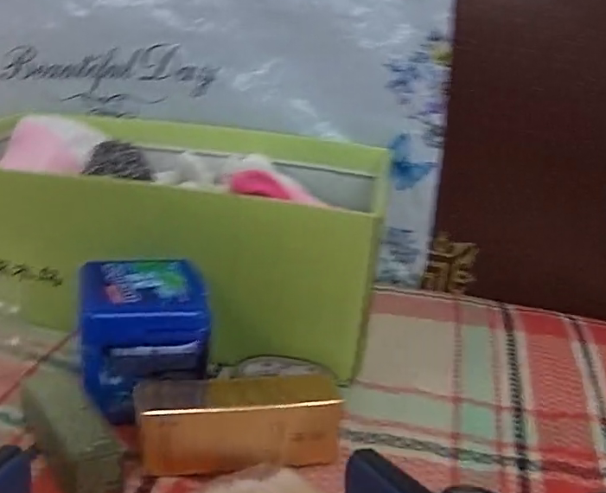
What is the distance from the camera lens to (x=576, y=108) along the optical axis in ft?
1.319

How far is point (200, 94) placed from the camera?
43.5 cm

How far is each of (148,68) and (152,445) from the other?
11.47 inches

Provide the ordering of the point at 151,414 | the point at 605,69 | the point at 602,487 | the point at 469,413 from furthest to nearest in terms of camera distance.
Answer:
1. the point at 605,69
2. the point at 469,413
3. the point at 602,487
4. the point at 151,414

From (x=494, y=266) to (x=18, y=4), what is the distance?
399 millimetres

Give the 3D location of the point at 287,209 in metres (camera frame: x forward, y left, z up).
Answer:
(0.282, 0.007, 0.016)

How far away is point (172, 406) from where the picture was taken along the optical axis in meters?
0.233

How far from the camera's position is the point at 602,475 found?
265mm

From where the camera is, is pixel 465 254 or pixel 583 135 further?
pixel 465 254

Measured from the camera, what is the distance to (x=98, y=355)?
0.246 meters

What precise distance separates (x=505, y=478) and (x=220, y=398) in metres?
0.131

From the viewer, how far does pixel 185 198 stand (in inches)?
11.32

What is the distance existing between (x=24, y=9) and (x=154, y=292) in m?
0.300

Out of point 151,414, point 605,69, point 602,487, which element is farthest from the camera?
point 605,69

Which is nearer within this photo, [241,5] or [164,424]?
[164,424]

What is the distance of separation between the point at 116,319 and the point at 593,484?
0.223m

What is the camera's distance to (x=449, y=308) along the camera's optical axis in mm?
408

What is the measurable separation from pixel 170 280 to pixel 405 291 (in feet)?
0.658

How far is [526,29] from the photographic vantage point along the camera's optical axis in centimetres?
39.3

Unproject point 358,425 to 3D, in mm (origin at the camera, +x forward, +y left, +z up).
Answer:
(288, -27, -81)

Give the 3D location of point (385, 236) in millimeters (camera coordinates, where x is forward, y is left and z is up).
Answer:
(447, -57, 7)

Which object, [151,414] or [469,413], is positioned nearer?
[151,414]

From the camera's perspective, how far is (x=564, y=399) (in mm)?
320
